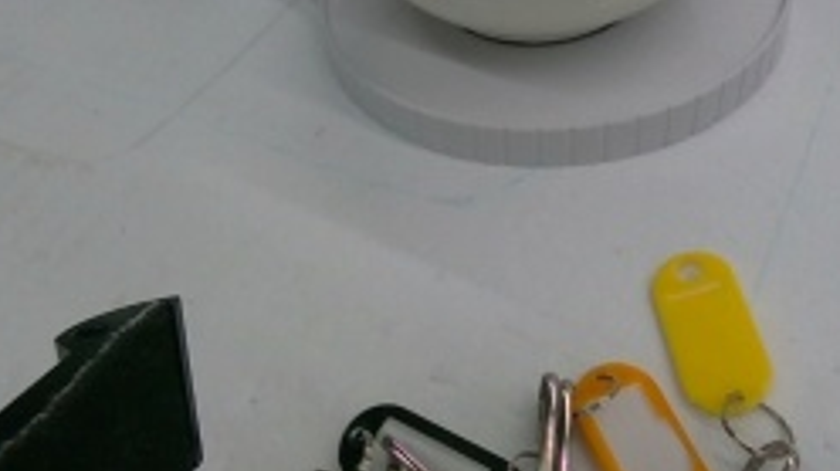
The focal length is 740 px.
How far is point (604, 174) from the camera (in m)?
0.23
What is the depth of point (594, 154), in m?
0.23
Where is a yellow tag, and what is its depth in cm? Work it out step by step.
Position in the image: (699, 306)
Edges: (672, 348), (751, 317)
Size in pixels = √((751 − 672)² + (348 − 317)²) = 85 px
Actual size ≈ 2.2 cm
Distance from the camera = focal length × actual size ÷ size in pixels = 740 × 2.2 ÷ 85 = 19.2 cm
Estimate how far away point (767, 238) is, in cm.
20.5
